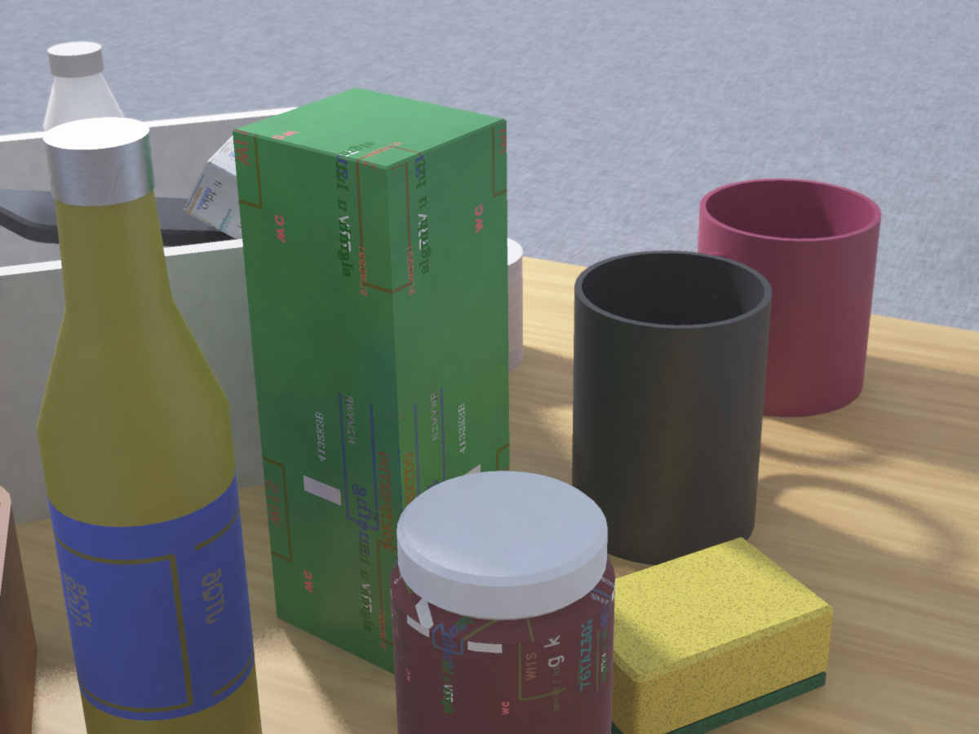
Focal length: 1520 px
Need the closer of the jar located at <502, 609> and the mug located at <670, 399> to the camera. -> That's the jar.
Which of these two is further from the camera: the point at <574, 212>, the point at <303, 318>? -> The point at <574, 212> is farther.
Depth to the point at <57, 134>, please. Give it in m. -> I'd estimate 0.442 m.
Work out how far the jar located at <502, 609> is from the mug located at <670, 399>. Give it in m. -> Somewhere around 0.200 m.
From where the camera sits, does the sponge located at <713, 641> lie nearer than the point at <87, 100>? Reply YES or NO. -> YES
